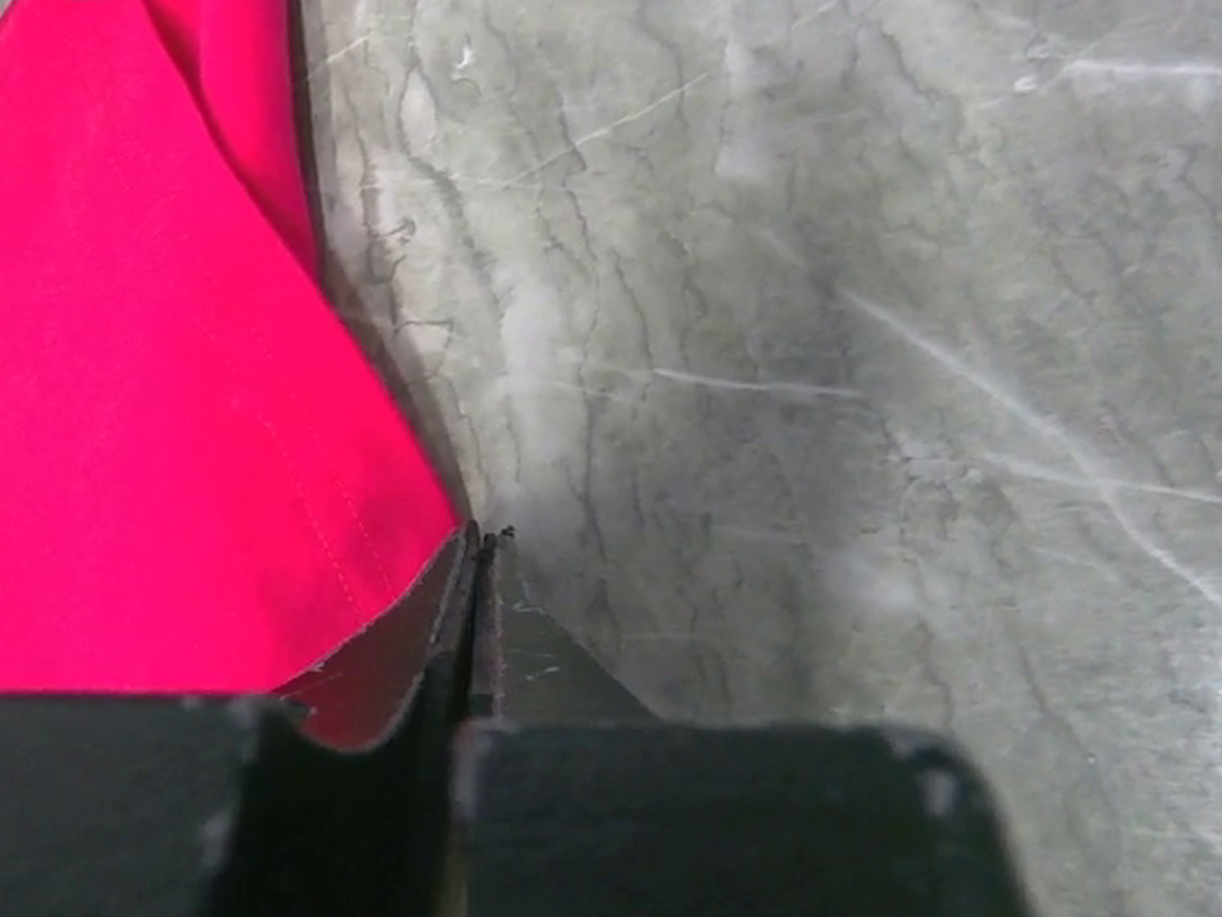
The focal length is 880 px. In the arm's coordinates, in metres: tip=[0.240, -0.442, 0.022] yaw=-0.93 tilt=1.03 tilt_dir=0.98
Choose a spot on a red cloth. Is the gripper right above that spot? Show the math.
Red cloth: pixel (112, 460)
Where the gripper would land: (502, 551)
Offset right in the image ≈ -0.080 m
Offset up in the image ≈ 0.016 m
Image right, in the arm's axes = (cos(yaw), sin(yaw)) = (cos(-0.93), sin(-0.93)) = (0.598, -0.802)
Image up, in the arm's axes = (-sin(yaw), cos(yaw)) = (0.802, 0.598)
Move = offset right × image right + offset up × image up = -0.080 × (0.598, -0.802) + 0.016 × (0.802, 0.598) = (-0.035, 0.074) m
Target = tip + move = (0.240, -0.442) + (-0.035, 0.074) = (0.205, -0.368) m
Length of the move = √((-0.035)² + 0.074²) = 0.082 m
Lined up (within 0.02 m)? 0.082 ≥ 0.02, so no
